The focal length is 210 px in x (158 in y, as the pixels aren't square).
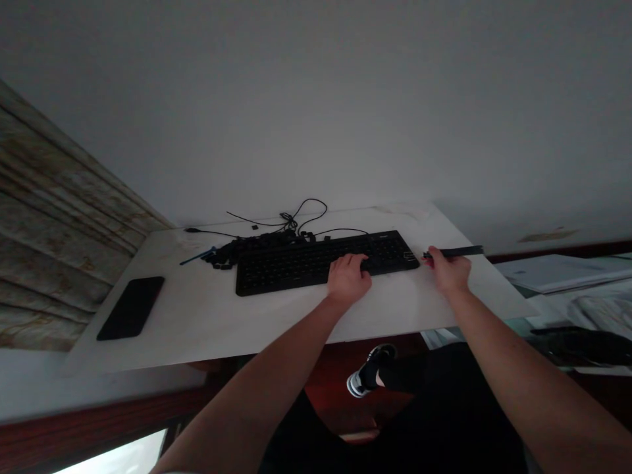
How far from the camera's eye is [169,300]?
1.531 feet

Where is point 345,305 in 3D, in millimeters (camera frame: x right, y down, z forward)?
(55, 165, 370)

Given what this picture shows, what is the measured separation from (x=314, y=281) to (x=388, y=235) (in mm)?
243

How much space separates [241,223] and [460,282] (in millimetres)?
576

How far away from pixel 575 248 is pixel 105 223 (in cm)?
165.3

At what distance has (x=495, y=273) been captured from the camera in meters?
0.440

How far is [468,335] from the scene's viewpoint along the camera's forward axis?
32.1 centimetres

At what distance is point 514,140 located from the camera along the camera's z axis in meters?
0.795

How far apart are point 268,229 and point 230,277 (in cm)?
19.7

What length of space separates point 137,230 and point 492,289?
901 millimetres

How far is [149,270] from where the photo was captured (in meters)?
0.528

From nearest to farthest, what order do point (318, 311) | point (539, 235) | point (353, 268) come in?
point (318, 311) < point (353, 268) < point (539, 235)

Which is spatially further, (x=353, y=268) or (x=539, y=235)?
(x=539, y=235)

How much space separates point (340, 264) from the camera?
424mm

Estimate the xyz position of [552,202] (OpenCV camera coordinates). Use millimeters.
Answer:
(1046, -204, 869)

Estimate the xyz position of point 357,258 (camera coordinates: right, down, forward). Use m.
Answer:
(0.084, 0.058, 0.414)

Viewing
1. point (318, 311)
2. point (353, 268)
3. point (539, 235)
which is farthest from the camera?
point (539, 235)

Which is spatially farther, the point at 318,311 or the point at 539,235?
the point at 539,235

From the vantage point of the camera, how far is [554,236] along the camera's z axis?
2.886ft

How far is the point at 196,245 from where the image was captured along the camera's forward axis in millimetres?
568

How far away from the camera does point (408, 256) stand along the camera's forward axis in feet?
1.578

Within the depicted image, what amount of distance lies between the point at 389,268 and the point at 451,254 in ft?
0.425
